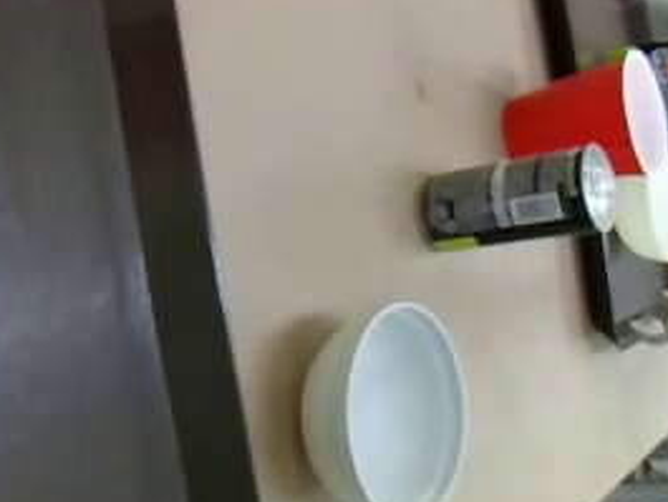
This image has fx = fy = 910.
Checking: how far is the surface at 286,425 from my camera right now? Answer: 44.5 centimeters
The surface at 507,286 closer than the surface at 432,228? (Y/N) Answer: N
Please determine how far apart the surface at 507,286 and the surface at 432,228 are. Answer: 12.2 centimeters
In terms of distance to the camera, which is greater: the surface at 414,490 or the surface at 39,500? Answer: The surface at 414,490
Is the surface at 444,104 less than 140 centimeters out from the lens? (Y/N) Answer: Y
